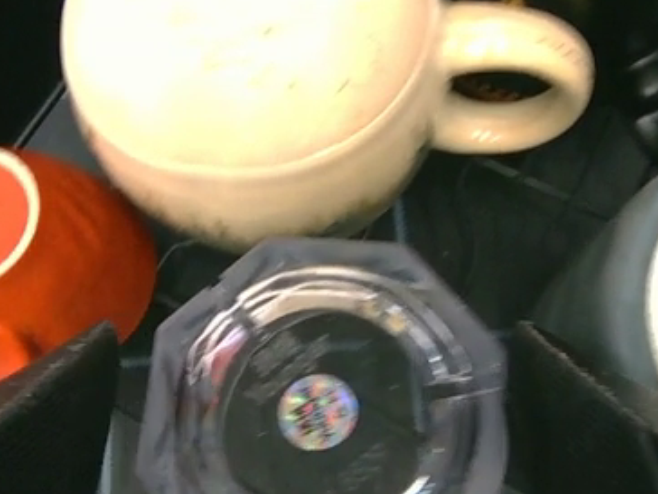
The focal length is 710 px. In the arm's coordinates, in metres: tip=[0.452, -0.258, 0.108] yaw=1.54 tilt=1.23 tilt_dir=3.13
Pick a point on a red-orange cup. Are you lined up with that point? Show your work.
Red-orange cup: at (20, 248)
Going straight down, the gripper lands at: (333, 412)
Gap right in the image ≈ -0.073 m
Gap up in the image ≈ 0.030 m
Image right, in the arm's axes = (cos(yaw), sin(yaw)) = (cos(1.54), sin(1.54)) = (0.031, 1.000)
Image up, in the arm's axes = (-sin(yaw), cos(yaw)) = (-1.000, 0.031)
Move = gap right × image right + gap up × image up = -0.073 × (0.031, 1.000) + 0.030 × (-1.000, 0.031) = (-0.032, -0.072) m
Target = tip + move = (0.452, -0.258) + (-0.032, -0.072) = (0.420, -0.330) m
Length of the move = √((-0.032)² + (-0.072)²) = 0.079 m
Lined up (within 0.02 m)? 0.079 ≥ 0.02, so no
